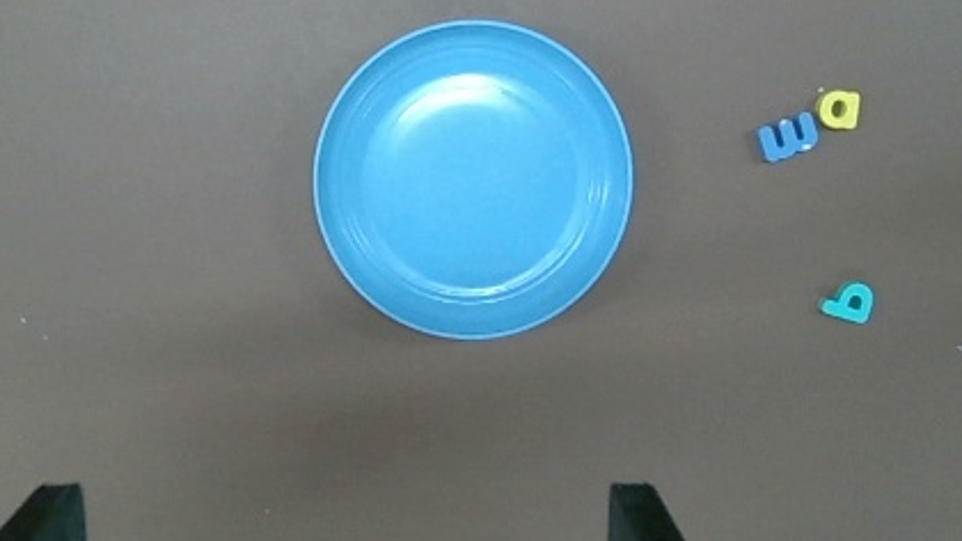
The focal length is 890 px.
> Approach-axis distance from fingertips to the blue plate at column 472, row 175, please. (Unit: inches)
16 inches along the approach axis.
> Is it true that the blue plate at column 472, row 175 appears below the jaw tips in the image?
No.
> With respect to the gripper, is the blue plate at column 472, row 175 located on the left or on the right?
I'm going with right.
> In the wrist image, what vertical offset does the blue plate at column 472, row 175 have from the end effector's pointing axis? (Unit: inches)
Roughly 1 inch up.
